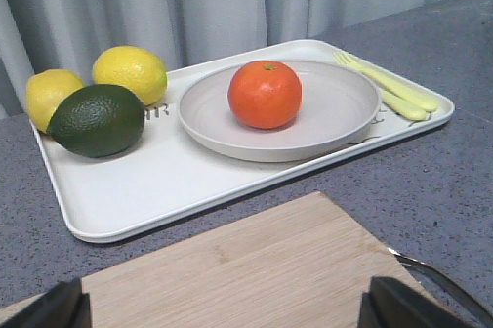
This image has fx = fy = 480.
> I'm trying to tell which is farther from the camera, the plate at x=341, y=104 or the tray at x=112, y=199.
the plate
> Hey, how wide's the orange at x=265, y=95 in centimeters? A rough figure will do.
around 7 centimetres
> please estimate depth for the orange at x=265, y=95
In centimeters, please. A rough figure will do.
around 44 centimetres
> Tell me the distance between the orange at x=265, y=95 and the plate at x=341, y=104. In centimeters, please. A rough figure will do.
around 11 centimetres
